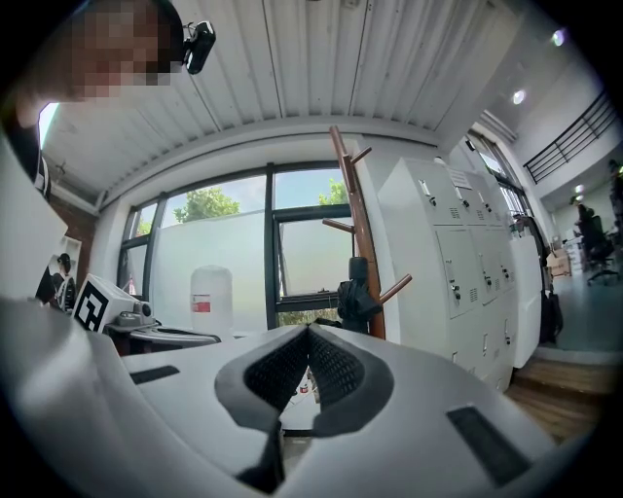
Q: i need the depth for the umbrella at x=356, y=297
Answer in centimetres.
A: 26.0 centimetres
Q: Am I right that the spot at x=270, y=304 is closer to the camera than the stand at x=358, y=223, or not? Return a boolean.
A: false
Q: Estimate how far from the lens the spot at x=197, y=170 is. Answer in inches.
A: 52.9 inches
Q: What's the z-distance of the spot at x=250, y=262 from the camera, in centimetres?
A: 127.4 centimetres
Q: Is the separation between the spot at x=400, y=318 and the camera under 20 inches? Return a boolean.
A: false
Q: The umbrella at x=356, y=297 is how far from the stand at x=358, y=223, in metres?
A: 0.175 metres
